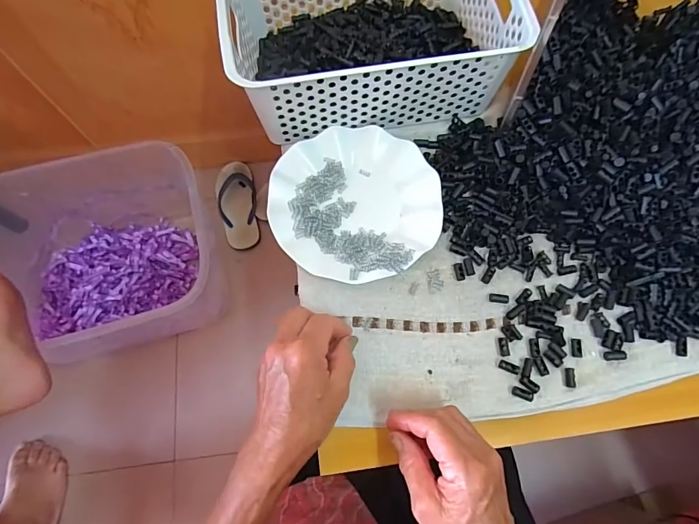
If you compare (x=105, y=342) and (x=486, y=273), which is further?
(x=105, y=342)

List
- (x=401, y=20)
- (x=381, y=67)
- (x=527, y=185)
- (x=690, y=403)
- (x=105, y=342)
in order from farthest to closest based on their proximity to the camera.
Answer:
(x=105, y=342)
(x=690, y=403)
(x=401, y=20)
(x=527, y=185)
(x=381, y=67)

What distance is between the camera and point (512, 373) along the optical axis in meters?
0.388

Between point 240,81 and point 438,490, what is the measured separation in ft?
1.270

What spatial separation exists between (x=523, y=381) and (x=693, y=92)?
33.6cm

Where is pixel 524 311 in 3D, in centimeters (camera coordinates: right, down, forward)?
(17.9, 5.1, 40.6)

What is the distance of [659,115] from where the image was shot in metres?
0.402

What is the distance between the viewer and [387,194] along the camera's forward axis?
0.454 metres

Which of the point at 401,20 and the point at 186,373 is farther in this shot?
the point at 186,373

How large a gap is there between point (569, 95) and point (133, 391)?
96.1cm

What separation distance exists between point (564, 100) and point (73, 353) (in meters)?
0.965

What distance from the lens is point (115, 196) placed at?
36.35 inches

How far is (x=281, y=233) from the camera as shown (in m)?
0.422

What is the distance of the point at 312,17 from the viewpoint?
0.515m

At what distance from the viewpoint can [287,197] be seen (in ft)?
1.447

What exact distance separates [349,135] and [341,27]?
130 mm

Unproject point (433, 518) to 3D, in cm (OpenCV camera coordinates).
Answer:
(6.1, 18.6, 28.9)

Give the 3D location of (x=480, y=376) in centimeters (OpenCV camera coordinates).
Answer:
(12.9, 11.2, 39.0)

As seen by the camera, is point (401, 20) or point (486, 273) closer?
point (486, 273)

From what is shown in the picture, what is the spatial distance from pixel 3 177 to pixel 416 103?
832 mm

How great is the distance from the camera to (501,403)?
38.2 centimetres

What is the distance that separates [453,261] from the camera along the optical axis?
42.9 cm

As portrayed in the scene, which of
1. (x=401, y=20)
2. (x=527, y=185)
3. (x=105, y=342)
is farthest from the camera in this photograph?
(x=105, y=342)
